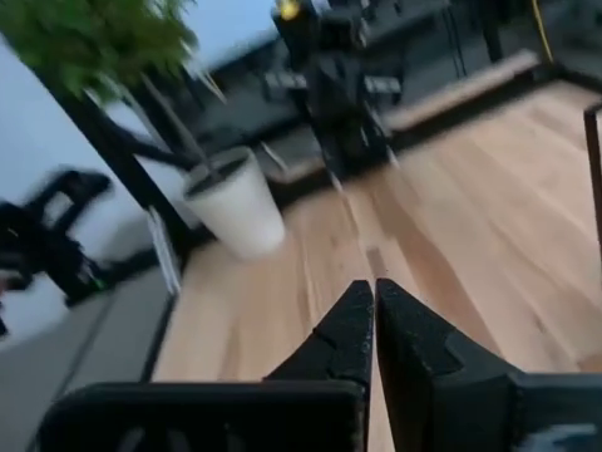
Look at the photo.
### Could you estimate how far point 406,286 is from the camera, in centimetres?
45.8

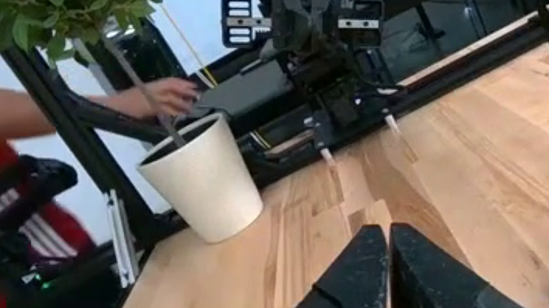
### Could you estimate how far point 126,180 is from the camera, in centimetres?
80.5

